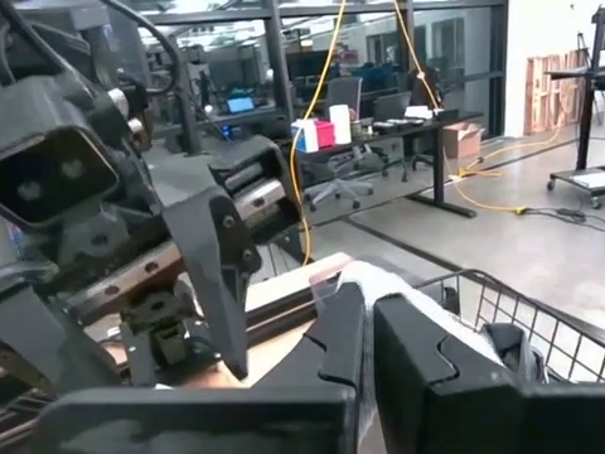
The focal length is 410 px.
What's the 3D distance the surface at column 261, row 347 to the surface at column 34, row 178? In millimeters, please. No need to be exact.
approximately 533 mm
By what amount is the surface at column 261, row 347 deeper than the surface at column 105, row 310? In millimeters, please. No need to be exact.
approximately 453 mm
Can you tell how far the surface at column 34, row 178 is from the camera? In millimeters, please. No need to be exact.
approximately 172 mm
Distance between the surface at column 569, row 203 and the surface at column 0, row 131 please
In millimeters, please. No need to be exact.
approximately 3750 mm
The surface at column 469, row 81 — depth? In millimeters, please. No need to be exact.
approximately 5059 mm
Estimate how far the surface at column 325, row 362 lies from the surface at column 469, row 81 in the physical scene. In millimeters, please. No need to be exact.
approximately 5753 mm
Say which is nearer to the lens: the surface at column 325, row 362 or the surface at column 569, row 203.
the surface at column 325, row 362
